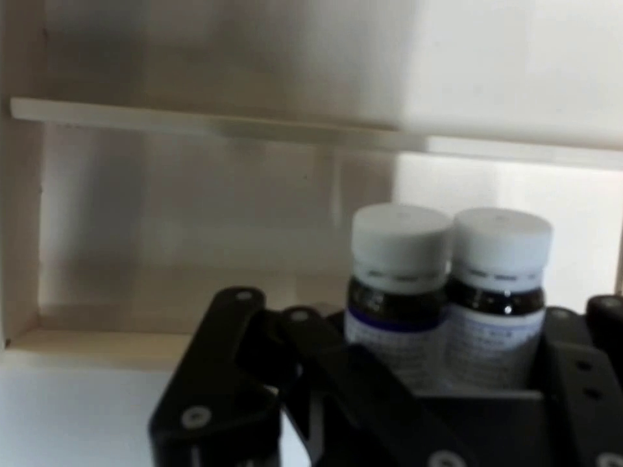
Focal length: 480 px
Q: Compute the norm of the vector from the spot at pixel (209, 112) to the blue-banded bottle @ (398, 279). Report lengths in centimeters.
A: Roughly 11.5 cm
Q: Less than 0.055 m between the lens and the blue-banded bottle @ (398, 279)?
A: No
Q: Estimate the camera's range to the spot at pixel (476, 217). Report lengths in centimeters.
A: Roughly 11.7 cm
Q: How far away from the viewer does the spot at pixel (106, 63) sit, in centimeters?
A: Roughly 18.4 cm
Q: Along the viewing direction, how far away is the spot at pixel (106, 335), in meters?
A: Roughly 0.190 m
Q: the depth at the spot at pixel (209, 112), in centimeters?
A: Roughly 18.8 cm
